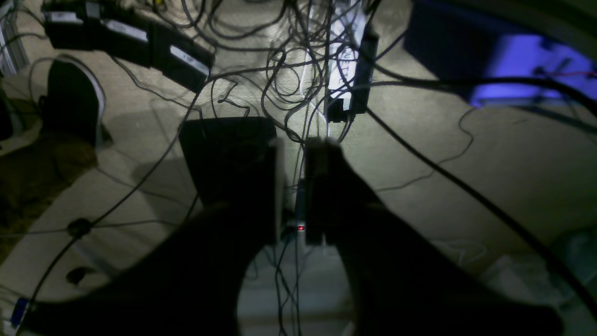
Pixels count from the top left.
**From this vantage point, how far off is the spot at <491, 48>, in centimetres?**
approx. 13 cm

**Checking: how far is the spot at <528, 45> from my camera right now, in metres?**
approx. 0.13 m

